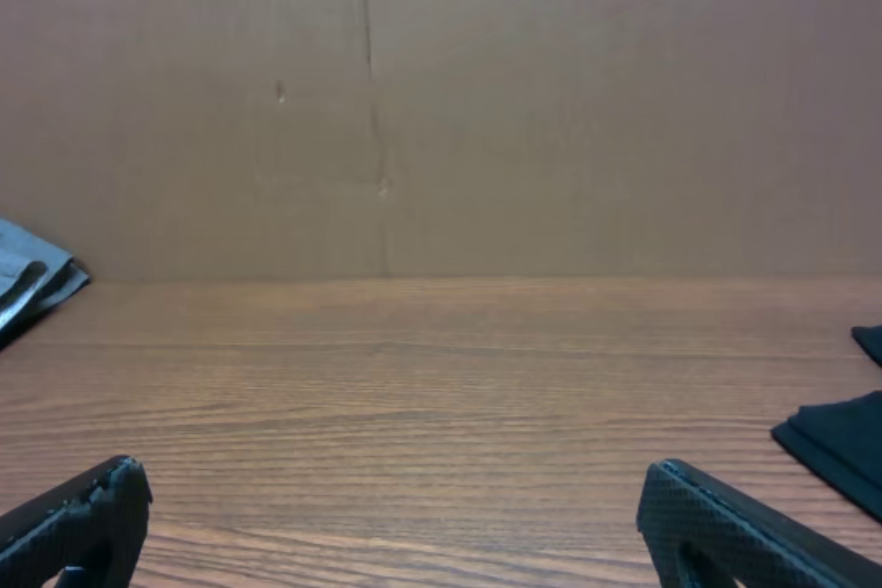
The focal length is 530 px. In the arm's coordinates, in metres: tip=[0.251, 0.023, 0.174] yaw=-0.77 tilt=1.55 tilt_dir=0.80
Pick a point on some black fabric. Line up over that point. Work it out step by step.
Black fabric: pixel (853, 440)
Going straight down, the gripper lands: below the picture
Offset right in the picture ~ 0.282 m
Offset up in the picture ~ 0.196 m
Picture right, in the arm's axes = (cos(yaw), sin(yaw)) = (cos(-0.77), sin(-0.77)) = (0.718, -0.696)
Picture up, in the arm's axes = (-sin(yaw), cos(yaw)) = (0.696, 0.718)
Move = offset right * picture right + offset up * picture up = 0.282 * (0.718, -0.696) + 0.196 * (0.696, 0.718) = (0.339, -0.056) m
New position = tip + move = (0.251, 0.023) + (0.339, -0.056) = (0.590, -0.033) m
Length of the move = sqrt(0.339**2 + (-0.056)**2) = 0.344 m
Lined up to begin with (within 0.02 m)? 0.344 >= 0.02, so no
